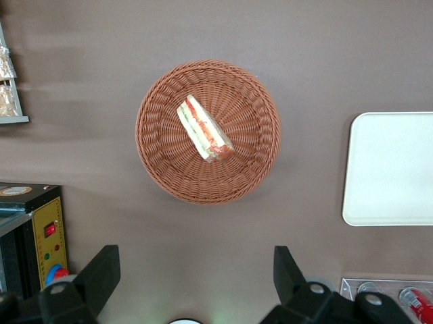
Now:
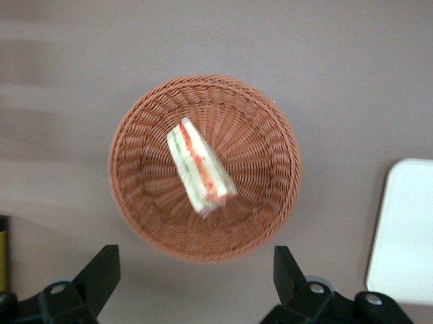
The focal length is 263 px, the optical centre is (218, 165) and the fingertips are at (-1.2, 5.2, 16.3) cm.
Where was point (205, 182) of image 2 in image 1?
[208, 138]
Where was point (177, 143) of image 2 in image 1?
[185, 114]
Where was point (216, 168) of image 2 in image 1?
[216, 129]
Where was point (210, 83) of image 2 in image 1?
[206, 66]
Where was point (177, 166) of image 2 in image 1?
[187, 130]
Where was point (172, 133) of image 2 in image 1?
[180, 107]
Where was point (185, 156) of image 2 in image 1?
[192, 122]
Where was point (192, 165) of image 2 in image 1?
[198, 127]
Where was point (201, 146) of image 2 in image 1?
[203, 114]
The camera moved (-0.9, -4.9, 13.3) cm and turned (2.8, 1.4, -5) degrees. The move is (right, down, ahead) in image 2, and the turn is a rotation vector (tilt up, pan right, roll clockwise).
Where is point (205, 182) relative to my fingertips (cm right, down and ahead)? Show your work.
In image 1: (208, 138)
Lens distortion: small
Corrected for the turn = (208, 138) rotated by (-2.8, -1.4, 5) degrees = (203, 150)
Shift in y = 150 - 182 = -32 px
Pixels from centre = 150 - 165 = -15 px
Depth = (focal length × move down - pixels from centre × move ahead) / shift = (263 × (-4.9) - (-15) × 13.3) / (-32) = (-1288.7 - (-199.5)) / (-32) = -1089.2 / (-32) = 34.0 cm
Right of the camera = (x - centre x) × depth / focal length = (205 - 218) × 34.0 / 263 = -1.7 cm
Down from the camera = (y - centre y) × depth / focal length = (182 - 165) × 34.0 / 263 = 2.2 cm
Offset = (right, down, depth) - fingertips = (-1.7, 2.2, 34.0) - (-1.2, 5.2, 16.3) = (-0.5, -3.0, 17.7) cm
Between the fingers? no
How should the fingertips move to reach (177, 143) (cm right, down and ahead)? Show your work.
In image 1: (185, 114)
Lens distortion: small
Corrected for the turn = (185, 114) rotated by (-2.8, -1.4, 5) degrees = (183, 124)
Shift in y = 124 - 143 = -19 px
Pixels from centre = 124 - 165 = -41 px
Depth = (focal length × move down - pixels from centre × move ahead) / shift = (263 × (-4.9) - (-41) × 13.3) / (-19) = (-1288.7 - (-545.3)) / (-19) = -743.4 / (-19) = 39.1 cm
Right of the camera = (x - centre x) × depth / focal length = (177 - 218) × 39.1 / 263 = -6.1 cm
Down from the camera = (y - centre y) × depth / focal length = (143 - 165) × 39.1 / 263 = -3.3 cm
Offset = (right, down, depth) - fingertips = (-6.1, -3.3, 39.1) - (-1.2, 5.2, 16.3) = (-4.9, -8.5, 22.8) cm
Between the fingers? no
